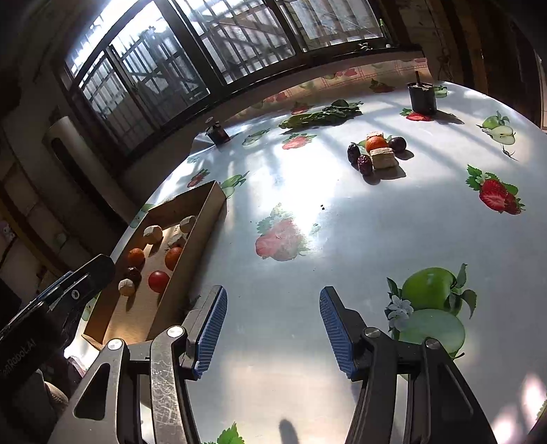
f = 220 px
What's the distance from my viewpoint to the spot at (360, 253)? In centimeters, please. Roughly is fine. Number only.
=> 18
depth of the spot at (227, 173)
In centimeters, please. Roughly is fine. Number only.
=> 44
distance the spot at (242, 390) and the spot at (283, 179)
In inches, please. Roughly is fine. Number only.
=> 11
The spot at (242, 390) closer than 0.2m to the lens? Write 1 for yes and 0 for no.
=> 1
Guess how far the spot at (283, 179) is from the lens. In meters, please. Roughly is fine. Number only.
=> 0.33
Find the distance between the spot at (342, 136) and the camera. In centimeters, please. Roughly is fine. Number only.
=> 36
